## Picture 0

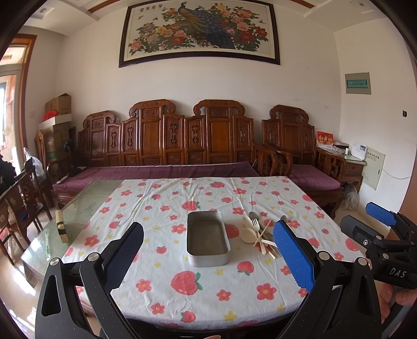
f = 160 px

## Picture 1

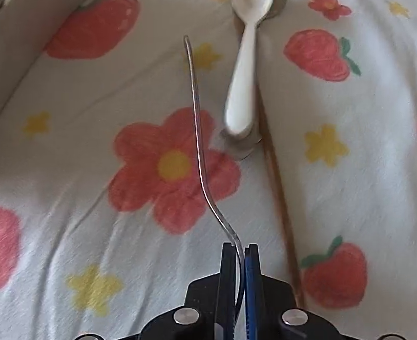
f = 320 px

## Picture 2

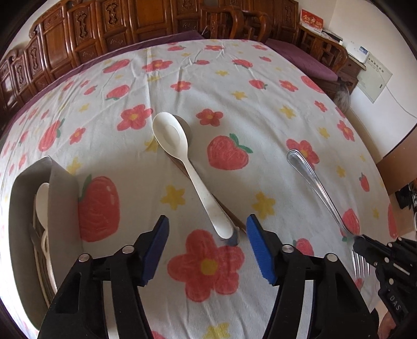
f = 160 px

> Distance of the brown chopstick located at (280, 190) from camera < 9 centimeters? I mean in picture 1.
no
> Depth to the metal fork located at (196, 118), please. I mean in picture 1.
That's 17 centimeters.
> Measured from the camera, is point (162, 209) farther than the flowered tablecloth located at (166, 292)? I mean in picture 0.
yes
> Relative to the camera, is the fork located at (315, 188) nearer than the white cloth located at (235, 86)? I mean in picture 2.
yes
